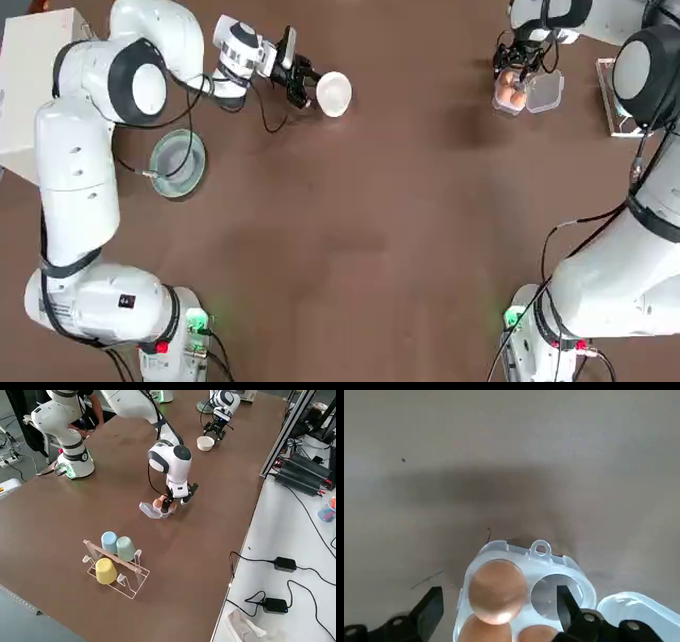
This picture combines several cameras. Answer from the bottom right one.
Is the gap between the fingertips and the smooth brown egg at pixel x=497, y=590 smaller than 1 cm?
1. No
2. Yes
1. No
